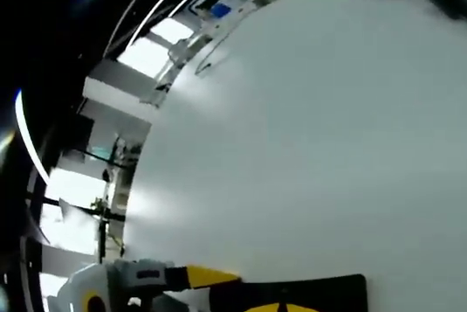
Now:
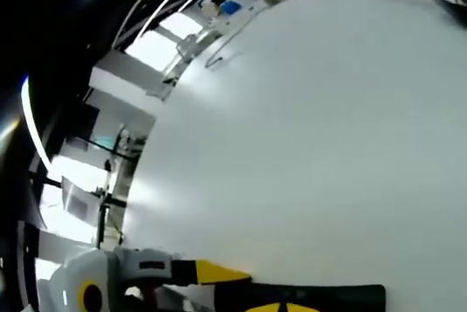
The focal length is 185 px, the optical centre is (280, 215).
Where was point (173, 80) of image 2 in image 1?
[166, 86]
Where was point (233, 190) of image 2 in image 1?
[224, 194]
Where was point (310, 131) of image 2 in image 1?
[293, 132]
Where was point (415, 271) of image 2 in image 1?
[400, 265]
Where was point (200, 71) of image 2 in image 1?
[191, 76]
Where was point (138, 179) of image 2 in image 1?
[136, 188]
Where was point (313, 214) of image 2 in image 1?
[298, 213]
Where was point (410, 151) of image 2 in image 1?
[392, 145]
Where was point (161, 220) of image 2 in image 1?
[159, 226]
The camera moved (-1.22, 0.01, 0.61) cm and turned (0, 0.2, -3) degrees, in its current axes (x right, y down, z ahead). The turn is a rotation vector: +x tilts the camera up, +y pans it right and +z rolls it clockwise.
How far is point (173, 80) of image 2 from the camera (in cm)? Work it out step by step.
In image 1: (166, 86)
Lens distortion: too large to triangulate
Depth ≈ 184.2 cm
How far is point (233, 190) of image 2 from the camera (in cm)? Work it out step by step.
In image 1: (224, 194)
Lens distortion: small
With the camera's turn undone = (224, 194) rotated by (0, -0.2, 3) degrees = (224, 191)
Disparity in x = 224 − 233 = -9 px, too small to triangulate
Depth ≈ 19.9 cm
